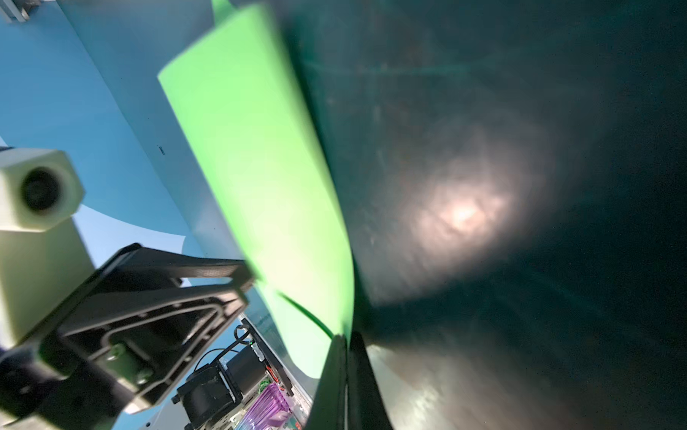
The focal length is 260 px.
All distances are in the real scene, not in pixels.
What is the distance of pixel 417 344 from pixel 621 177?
5.6 centimetres

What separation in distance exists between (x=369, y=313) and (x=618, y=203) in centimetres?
6.5

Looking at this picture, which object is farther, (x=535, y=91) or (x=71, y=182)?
(x=71, y=182)

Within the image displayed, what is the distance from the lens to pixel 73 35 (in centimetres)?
50.3

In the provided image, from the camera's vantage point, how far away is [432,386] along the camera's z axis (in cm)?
7.3

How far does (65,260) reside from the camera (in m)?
0.129

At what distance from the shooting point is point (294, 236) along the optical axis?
0.086 meters

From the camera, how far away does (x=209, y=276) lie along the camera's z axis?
0.442 ft

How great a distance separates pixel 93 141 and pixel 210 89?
2.333 feet

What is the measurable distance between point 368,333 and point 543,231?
0.226ft

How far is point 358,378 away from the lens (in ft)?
0.238

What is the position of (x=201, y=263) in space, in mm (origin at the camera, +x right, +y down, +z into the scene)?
(-76, 24, 136)

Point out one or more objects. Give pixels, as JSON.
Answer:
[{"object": "bowed paper", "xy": [264, 169]}]

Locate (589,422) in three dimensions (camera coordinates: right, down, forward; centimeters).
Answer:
(3.8, 3.0, 4.2)

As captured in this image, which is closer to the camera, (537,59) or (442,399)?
(537,59)

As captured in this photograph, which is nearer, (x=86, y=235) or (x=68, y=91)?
(x=68, y=91)

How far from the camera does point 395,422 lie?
111mm

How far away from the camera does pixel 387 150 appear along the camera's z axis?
1.78 inches
